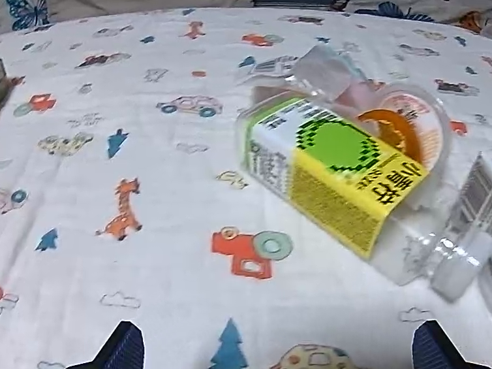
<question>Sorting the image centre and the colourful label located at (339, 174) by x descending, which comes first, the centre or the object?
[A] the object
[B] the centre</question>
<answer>A</answer>
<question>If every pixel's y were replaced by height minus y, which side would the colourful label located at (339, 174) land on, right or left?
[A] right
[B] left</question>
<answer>A</answer>
